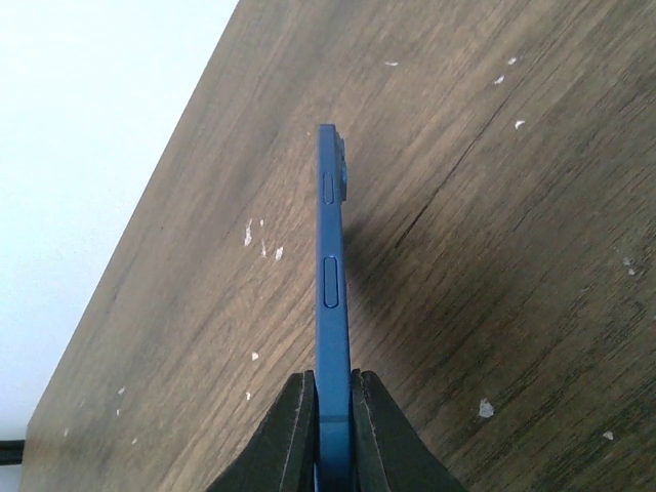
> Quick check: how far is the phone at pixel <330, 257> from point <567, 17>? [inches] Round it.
approximately 5 in
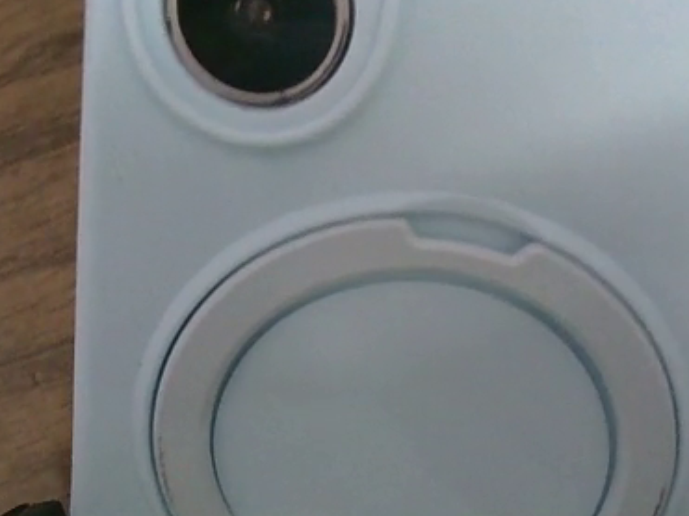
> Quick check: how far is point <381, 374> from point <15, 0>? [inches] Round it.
approximately 2 in
